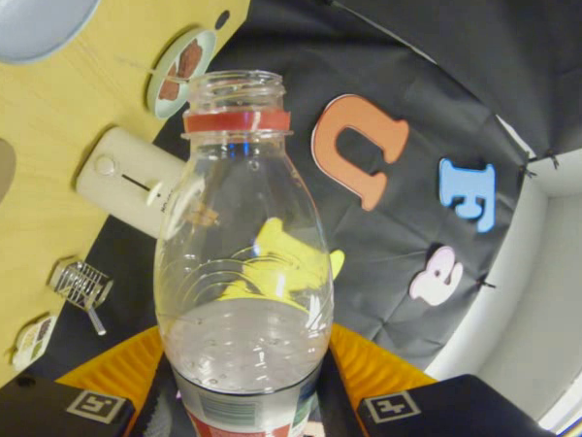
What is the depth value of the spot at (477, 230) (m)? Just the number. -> 1.220
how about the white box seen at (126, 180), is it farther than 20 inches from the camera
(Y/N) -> N
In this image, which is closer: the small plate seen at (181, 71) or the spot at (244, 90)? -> spot at (244, 90)
